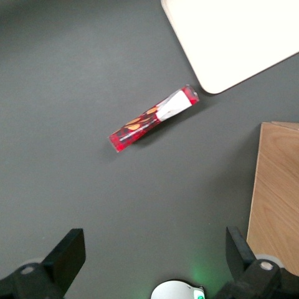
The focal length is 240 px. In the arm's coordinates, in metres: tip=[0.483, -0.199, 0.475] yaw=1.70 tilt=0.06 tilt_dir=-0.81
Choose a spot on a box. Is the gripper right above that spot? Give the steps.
Box: pixel (154, 118)
Spot straight below the gripper: (173, 136)
Error right in the image ≈ -0.037 m
Error up in the image ≈ 0.053 m
Image right, in the arm's axes = (cos(yaw), sin(yaw)) = (cos(1.70), sin(1.70)) = (-0.129, 0.992)
Image up, in the arm's axes = (-sin(yaw), cos(yaw)) = (-0.992, -0.129)
Move = error right × image right + error up × image up = -0.037 × (-0.129, 0.992) + 0.053 × (-0.992, -0.129) = (-0.048, -0.044) m
Target = tip + move = (0.483, -0.199) + (-0.048, -0.044) = (0.435, -0.243) m
Distance to move = √((-0.048)² + (-0.044)²) = 0.065 m
Lined up (within 0.02 m)? 0.065 ≥ 0.02, so no
